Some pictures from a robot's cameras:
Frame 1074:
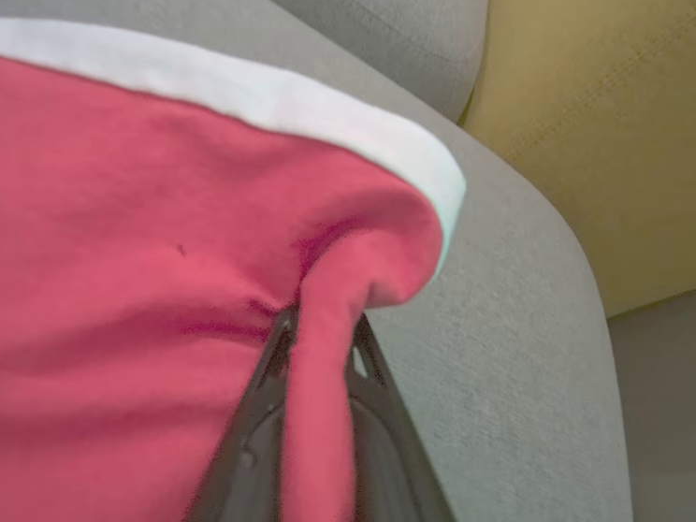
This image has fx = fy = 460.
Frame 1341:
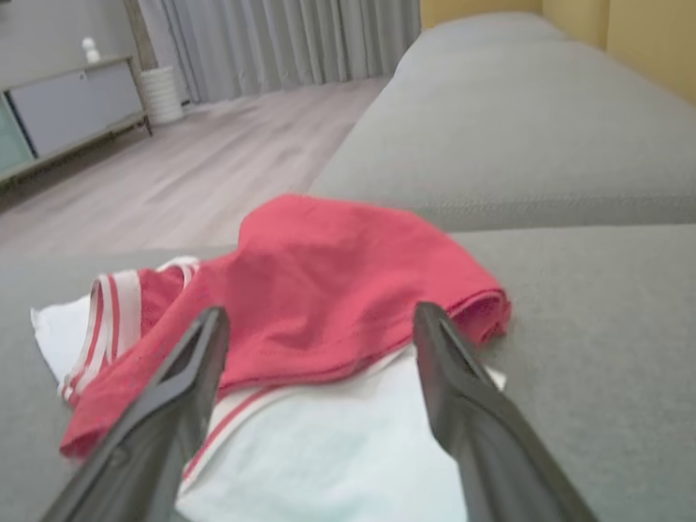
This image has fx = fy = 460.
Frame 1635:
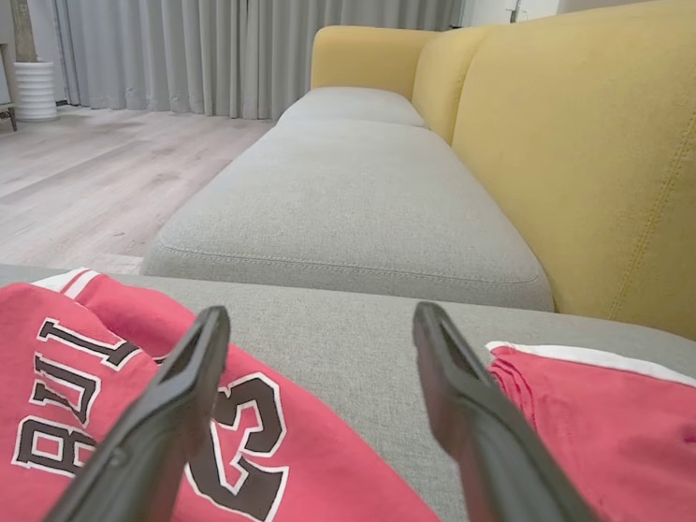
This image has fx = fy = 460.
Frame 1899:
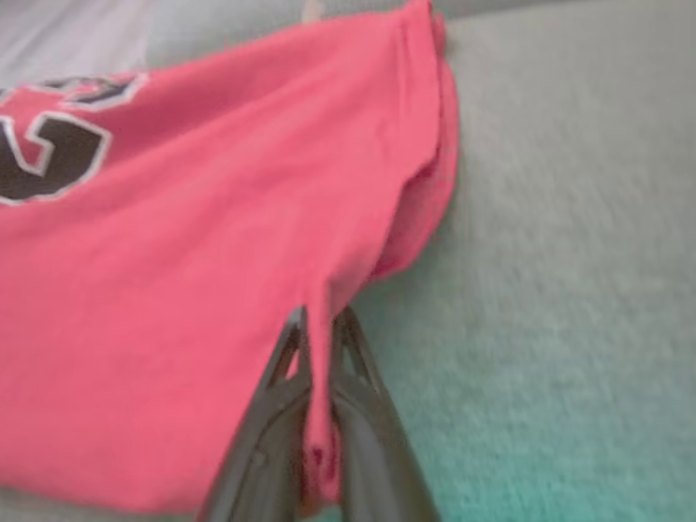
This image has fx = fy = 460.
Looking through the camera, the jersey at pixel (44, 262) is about 15 centimeters away.
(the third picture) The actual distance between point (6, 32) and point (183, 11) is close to 116 centimeters.
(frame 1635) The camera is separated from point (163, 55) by 344 centimeters.
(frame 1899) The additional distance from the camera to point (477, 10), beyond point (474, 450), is 29 centimeters.
